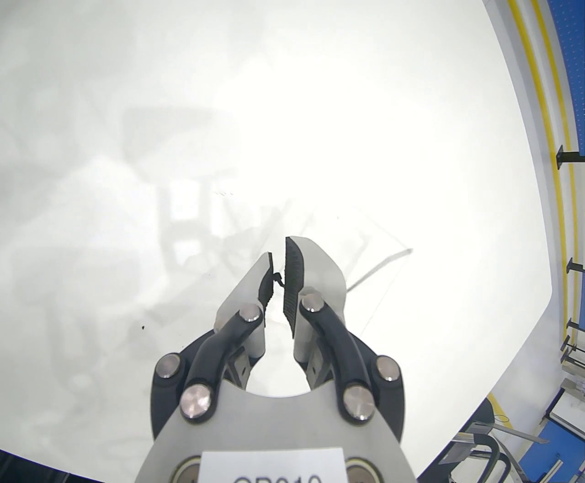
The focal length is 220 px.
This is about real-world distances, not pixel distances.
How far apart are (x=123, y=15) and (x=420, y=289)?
335mm

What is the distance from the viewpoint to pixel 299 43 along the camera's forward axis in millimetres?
143

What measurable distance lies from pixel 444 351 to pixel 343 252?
24.4 cm

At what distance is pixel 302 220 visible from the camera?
178 millimetres

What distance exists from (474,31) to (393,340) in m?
0.340

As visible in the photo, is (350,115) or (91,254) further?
(350,115)

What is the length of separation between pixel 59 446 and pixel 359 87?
35.7cm

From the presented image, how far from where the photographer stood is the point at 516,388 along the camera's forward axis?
2.120 metres

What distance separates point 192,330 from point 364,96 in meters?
0.225

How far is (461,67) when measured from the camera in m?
0.197

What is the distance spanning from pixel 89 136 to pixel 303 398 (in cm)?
16.1

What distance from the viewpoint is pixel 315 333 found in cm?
7.9

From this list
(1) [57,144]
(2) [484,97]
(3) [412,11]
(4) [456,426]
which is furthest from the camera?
(4) [456,426]

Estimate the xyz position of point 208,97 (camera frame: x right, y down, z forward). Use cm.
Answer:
(-4.7, -8.9, 13.2)

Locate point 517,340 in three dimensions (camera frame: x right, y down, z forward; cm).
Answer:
(45.3, 18.6, 39.8)

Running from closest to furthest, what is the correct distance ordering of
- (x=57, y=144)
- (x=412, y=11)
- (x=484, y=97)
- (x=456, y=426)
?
(x=57, y=144) → (x=412, y=11) → (x=484, y=97) → (x=456, y=426)

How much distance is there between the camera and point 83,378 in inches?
5.76

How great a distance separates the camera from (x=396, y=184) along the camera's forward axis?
0.204 meters

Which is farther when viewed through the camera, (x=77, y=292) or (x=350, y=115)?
(x=350, y=115)

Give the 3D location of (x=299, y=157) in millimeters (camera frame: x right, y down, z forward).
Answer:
(11, -63, 164)

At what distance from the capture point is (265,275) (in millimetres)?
107

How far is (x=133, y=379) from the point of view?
0.159 meters
